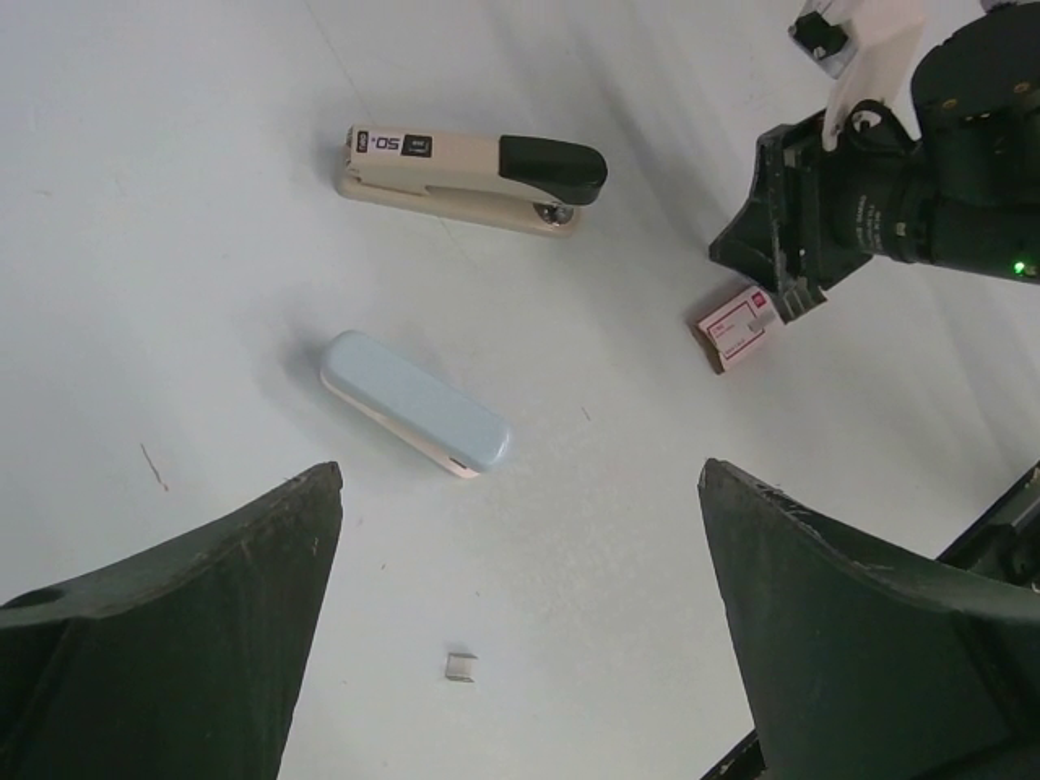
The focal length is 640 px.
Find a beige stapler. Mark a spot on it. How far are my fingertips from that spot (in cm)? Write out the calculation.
Where the fingertips would meet: at (517, 470), depth ~ 14.9 cm
Beige stapler: at (528, 186), depth ~ 35.8 cm
Ahead = object depth - fingertip depth = 35.8 - 14.9 = 20.9 cm
Right of the fingertips ~ 0.4 cm
Down from the fingertips ~ -13.6 cm
Total distance = sqrt(ahead**2 + right**2 + down**2) = sqrt(20.9**2 + 0.4**2 + (-13.6)**2) = 24.9 cm
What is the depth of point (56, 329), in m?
0.301
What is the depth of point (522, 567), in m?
0.370
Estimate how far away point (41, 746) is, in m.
0.061
